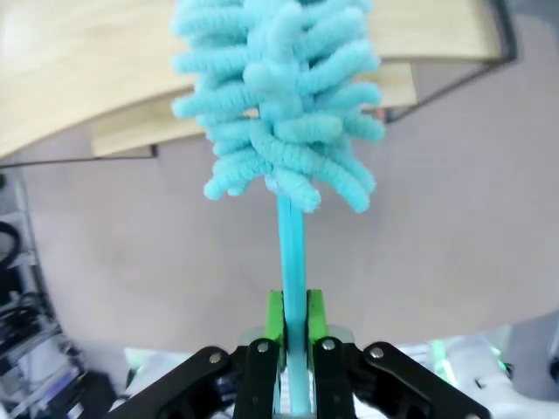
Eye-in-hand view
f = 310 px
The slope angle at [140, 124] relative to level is 1°.
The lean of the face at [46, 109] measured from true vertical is 89°.
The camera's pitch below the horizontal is 77°.
